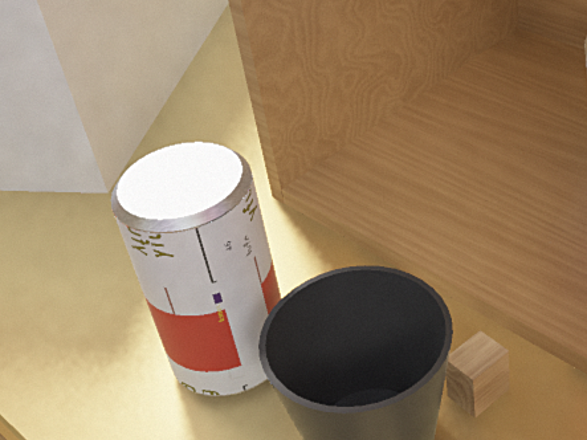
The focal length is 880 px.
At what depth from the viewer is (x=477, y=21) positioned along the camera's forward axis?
65.9 centimetres

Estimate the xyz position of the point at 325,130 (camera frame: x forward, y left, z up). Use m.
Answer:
(0.590, -0.021, 0.060)

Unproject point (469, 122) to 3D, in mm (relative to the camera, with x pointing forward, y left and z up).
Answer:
(609, -124, 69)

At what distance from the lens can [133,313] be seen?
0.535 m

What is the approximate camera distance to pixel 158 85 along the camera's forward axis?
2.301 feet

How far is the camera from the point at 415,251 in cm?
51.7

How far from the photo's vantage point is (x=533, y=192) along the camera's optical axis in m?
0.540

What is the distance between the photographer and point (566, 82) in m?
0.629

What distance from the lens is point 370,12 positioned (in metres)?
0.573

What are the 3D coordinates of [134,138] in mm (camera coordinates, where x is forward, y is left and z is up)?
(667, 116, 61)

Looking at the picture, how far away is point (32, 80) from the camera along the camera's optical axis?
1.904 feet

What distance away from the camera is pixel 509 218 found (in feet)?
1.724

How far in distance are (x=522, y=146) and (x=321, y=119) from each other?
13.7 centimetres
